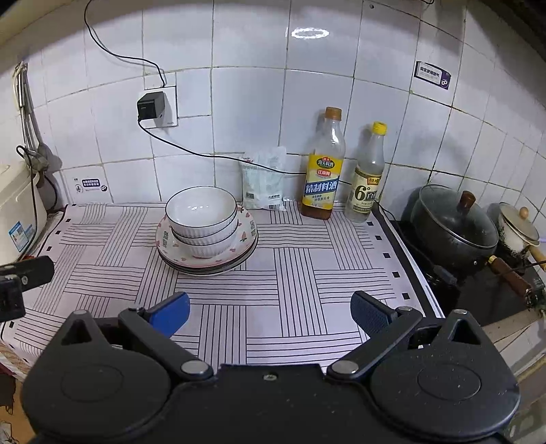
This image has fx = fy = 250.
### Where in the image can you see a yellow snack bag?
I can't see the yellow snack bag here.

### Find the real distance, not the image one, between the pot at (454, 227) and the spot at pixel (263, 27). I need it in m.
roughly 0.571 m

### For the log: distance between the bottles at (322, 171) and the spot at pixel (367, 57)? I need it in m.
Roughly 0.282 m.

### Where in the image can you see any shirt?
No shirt in view, so I can't say.

